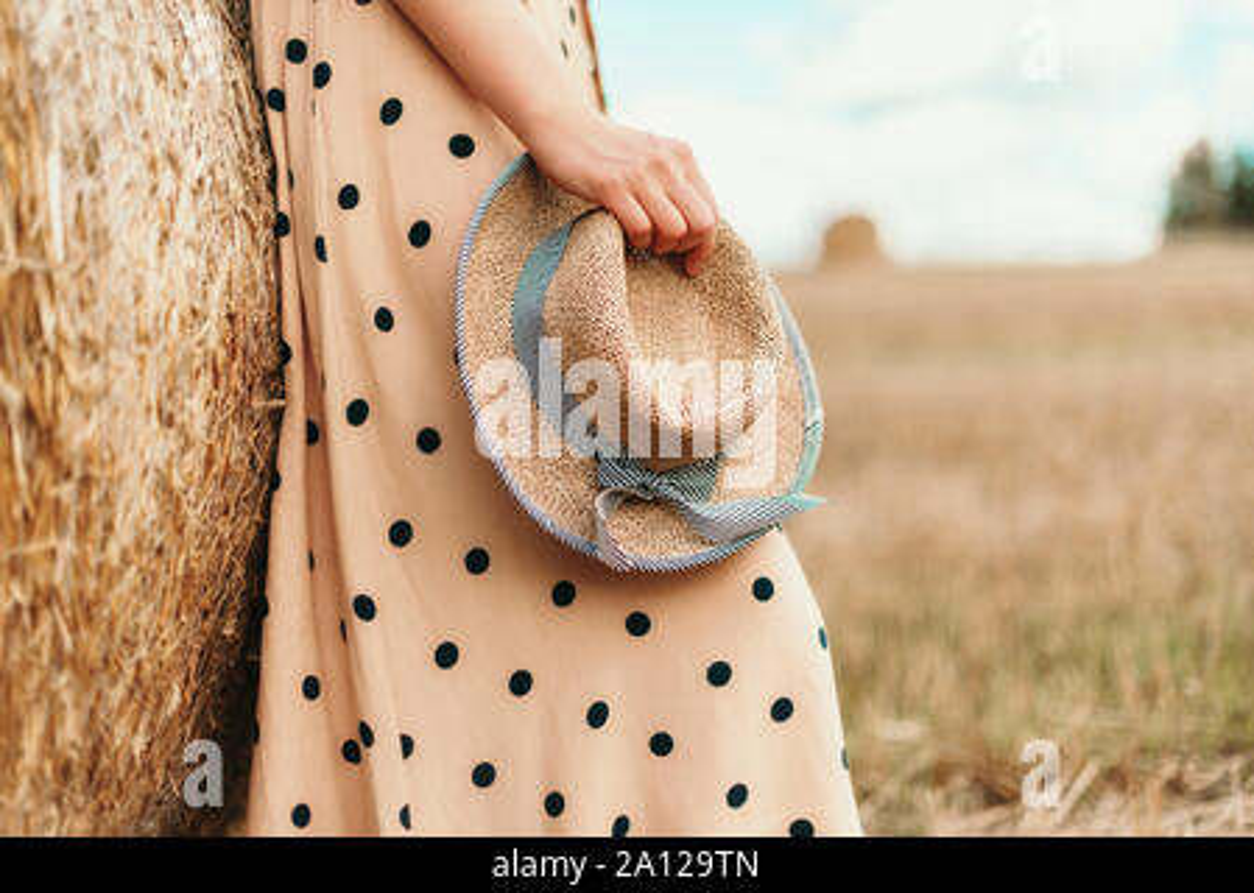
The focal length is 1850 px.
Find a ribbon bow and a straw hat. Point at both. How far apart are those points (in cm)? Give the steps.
Ribbon bow: at (685, 500), depth ≈ 119.2 cm
Straw hat: at (629, 383), depth ≈ 114.7 cm
Difference in the image plane ≈ 8.2 cm
Depth difference = 119.2 - 114.7 = 4.5 cm
Distance = √(difference in the image plane² + depth difference²) = √(8.2² + 4.5²) = 9.4 cm
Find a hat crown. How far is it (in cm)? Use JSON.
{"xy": [666, 336], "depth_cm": 123.3}
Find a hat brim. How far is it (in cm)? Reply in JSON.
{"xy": [573, 473], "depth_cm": 120.6}
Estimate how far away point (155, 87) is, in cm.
114.1
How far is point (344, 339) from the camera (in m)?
1.226
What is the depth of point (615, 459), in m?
1.195
